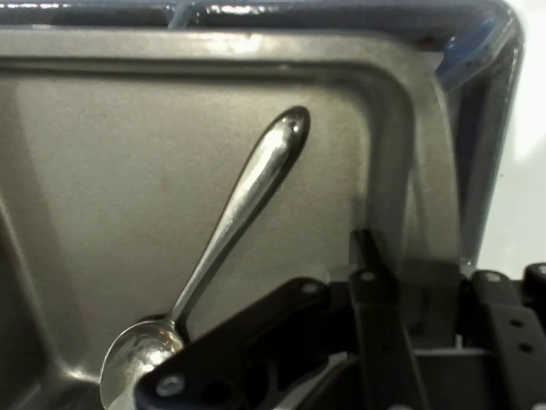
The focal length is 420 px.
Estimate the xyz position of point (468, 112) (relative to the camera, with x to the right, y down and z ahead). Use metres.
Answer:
(0.078, -0.037, 0.163)

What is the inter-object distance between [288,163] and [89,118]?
0.095 meters

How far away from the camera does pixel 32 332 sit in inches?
10.45

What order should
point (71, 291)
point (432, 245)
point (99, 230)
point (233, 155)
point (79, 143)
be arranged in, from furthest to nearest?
point (71, 291)
point (99, 230)
point (79, 143)
point (233, 155)
point (432, 245)

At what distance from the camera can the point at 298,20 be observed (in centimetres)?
17.0

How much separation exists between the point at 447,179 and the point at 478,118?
6.0cm

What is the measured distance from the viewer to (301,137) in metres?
0.166

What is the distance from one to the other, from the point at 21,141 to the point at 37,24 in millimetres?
56

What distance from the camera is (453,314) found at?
98mm

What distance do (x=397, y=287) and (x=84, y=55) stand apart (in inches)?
4.83

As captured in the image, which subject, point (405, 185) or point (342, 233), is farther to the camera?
point (342, 233)

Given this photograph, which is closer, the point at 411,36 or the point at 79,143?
the point at 411,36

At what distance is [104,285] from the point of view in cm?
24.1

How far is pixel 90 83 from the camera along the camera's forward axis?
7.37 inches

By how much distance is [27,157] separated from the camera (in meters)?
0.216

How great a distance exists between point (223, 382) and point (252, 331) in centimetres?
1.6

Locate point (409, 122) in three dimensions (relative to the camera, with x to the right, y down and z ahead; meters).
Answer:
(0.040, -0.024, 0.119)

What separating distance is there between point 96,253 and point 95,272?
0.044ft

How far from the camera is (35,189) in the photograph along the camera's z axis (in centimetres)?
22.4

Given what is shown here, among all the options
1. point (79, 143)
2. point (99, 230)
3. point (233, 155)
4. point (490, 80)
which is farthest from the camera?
point (99, 230)

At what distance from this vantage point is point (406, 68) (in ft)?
0.370

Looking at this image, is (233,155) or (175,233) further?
(175,233)

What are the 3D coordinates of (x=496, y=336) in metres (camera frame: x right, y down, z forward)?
(0.049, 0.029, 0.088)
